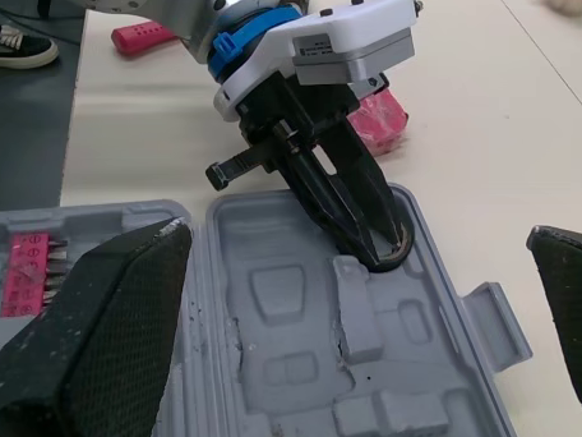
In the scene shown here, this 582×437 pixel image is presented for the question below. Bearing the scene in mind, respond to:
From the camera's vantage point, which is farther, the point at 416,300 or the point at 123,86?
the point at 123,86

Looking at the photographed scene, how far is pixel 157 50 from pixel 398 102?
0.19 meters

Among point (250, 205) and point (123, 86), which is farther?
point (123, 86)

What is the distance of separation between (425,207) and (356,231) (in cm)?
6.7

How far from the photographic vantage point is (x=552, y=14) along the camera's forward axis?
48.3cm

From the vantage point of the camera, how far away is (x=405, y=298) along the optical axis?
0.26m

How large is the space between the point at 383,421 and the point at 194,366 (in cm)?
8.4

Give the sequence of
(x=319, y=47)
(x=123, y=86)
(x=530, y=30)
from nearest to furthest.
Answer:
(x=319, y=47) → (x=123, y=86) → (x=530, y=30)

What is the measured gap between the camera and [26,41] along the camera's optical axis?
1.34 metres

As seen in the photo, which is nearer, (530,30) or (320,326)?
(320,326)

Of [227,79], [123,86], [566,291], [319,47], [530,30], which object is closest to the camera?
[566,291]

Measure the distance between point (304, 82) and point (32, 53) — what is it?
1359 millimetres

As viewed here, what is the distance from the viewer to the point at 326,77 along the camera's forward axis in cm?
21.2

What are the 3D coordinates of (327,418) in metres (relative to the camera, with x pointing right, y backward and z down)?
(0.016, -0.219, 0.087)

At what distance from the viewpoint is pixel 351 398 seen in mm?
222

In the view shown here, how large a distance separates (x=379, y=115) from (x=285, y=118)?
103 mm

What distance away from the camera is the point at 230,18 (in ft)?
0.80

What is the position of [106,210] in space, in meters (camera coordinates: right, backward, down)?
(-0.095, -0.264, -0.004)

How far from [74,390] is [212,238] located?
0.20 meters

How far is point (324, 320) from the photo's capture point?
248 millimetres

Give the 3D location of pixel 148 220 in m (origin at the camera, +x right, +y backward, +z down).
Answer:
(-0.073, -0.263, 0.001)

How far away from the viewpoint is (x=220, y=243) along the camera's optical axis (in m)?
0.27

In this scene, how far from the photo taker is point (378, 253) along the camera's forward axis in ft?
0.88
